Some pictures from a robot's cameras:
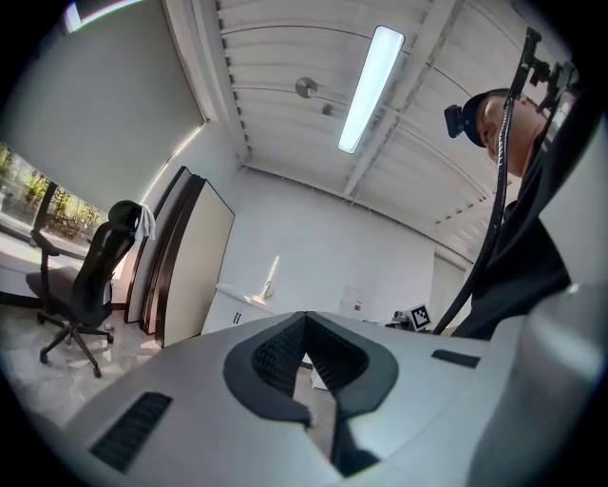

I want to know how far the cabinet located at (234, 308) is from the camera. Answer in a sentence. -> It's about 1.48 m away.
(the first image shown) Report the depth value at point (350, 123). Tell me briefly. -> Maybe 1.10 m.
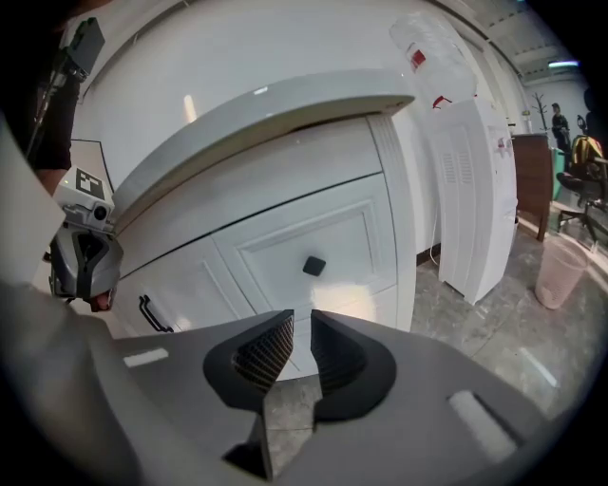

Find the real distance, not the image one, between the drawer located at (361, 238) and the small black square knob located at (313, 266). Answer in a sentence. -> My estimate is 0.09 m.
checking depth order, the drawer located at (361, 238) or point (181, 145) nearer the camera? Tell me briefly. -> Point (181, 145).
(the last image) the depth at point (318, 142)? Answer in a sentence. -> Point (318, 142) sits about 0.18 m away.
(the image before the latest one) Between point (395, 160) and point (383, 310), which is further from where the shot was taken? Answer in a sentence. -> I'd go with point (383, 310).
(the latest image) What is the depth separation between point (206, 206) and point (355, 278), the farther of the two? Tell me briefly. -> About 0.05 m.
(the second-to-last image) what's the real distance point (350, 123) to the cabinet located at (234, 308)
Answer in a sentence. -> I get 2.28 m.
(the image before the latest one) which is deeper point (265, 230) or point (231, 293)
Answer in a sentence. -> The farther one is point (265, 230).
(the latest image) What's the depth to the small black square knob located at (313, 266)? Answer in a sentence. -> It's about 0.22 m away.
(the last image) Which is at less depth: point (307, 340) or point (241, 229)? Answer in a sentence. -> Point (241, 229) is nearer the lens.
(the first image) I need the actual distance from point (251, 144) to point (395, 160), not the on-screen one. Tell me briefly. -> 2.36 m or so.
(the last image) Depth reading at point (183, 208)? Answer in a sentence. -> Point (183, 208) sits about 0.19 m away.
